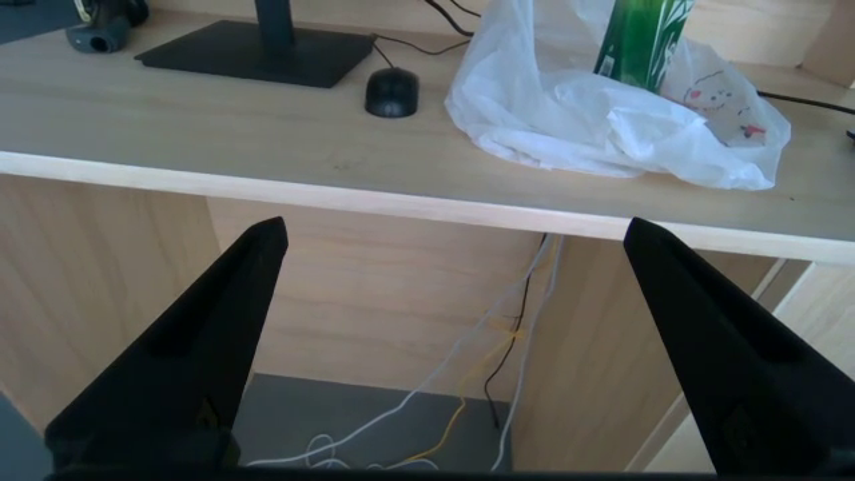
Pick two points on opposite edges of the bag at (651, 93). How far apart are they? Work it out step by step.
True span ≈ 26.6 cm
Endpoints: (459, 71), (772, 107)
Span in pixels = sqrt((772 - 459)^2 + (107 - 71)^2) = 315 px
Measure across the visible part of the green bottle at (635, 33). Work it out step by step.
True span ≈ 5.8 cm
Endpoints: (609, 25), (675, 47)
Span in pixels = sqrt((675 - 609)^2 + (47 - 25)^2) = 70 px
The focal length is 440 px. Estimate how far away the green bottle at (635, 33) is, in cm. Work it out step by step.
Depth = focal length * true span / span in pixels = 440 * 5.8 / 70 = 36.5 cm
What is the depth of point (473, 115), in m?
0.374
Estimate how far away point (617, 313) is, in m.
0.573
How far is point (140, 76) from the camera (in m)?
0.446
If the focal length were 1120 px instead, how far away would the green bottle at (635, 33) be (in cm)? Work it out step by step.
Depth = focal length * true span / span in pixels = 1120 * 5.8 / 70 = 92.8 cm
